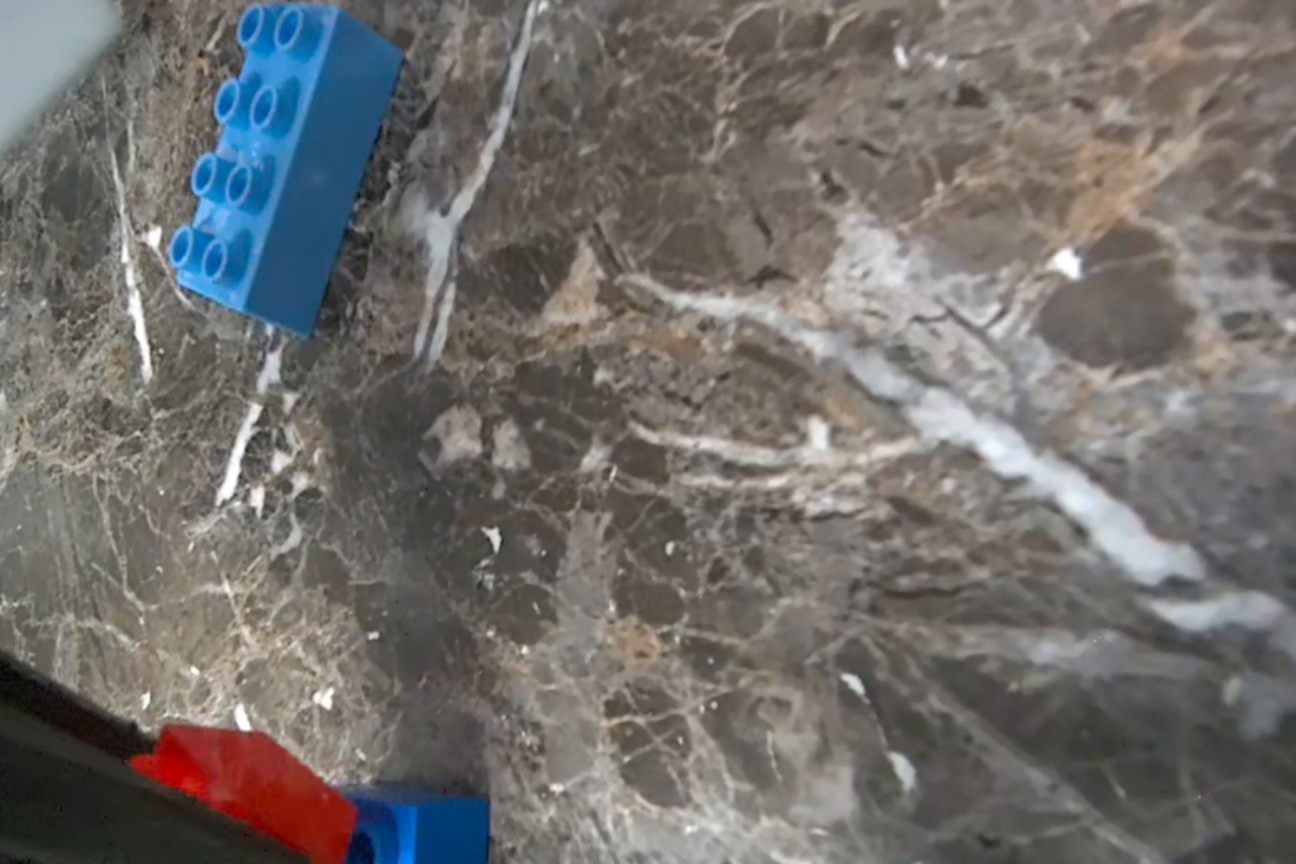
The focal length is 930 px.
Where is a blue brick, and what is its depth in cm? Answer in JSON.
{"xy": [306, 104], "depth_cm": 20.0}
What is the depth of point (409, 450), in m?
0.19
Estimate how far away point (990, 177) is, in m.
0.13
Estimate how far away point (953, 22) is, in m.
0.13
